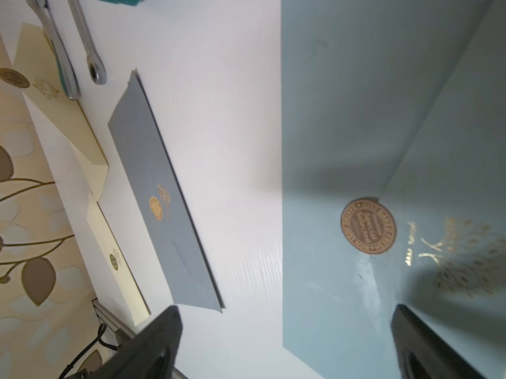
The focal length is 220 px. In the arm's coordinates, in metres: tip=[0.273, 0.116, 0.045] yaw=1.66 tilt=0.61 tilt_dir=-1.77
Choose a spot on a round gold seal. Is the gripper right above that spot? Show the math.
Round gold seal: pixel (368, 225)
Where the gripper would land: (328, 265)
Error right in the image ≈ 0.020 m
Error up in the image ≈ 0.029 m
Image right, in the arm's axes = (cos(yaw), sin(yaw)) = (cos(1.66), sin(1.66)) = (-0.089, 0.996)
Image up, in the arm's axes = (-sin(yaw), cos(yaw)) = (-0.996, -0.089)
Move = error right × image right + error up × image up = 0.020 × (-0.089, 0.996) + 0.029 × (-0.996, -0.089) = (-0.031, 0.017) m
Target = tip + move = (0.273, 0.116) + (-0.031, 0.017) = (0.242, 0.133) m
Distance to move = √((-0.031)² + 0.017²) = 0.035 m
Lined up (within 0.02 m)? 0.035 ≥ 0.02, so no
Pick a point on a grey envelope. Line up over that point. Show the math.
Grey envelope: pixel (132, 123)
Where the gripper would land: (328, 265)
Error right in the image ≈ -0.226 m
Error up in the image ≈ 0.071 m
Image right, in the arm's axes = (cos(yaw), sin(yaw)) = (cos(1.66), sin(1.66)) = (-0.089, 0.996)
Image up, in the arm's axes = (-sin(yaw), cos(yaw)) = (-0.996, -0.089)
Move = error right × image right + error up × image up = -0.226 × (-0.089, 0.996) + 0.071 × (-0.996, -0.089) = (-0.051, -0.231) m
Target = tip + move = (0.273, 0.116) + (-0.051, -0.231) = (0.222, -0.115) m
Distance to move = √((-0.051)² + (-0.231)²) = 0.237 m
Lined up before the move (within 0.02 m)? 0.237 ≥ 0.02, so no
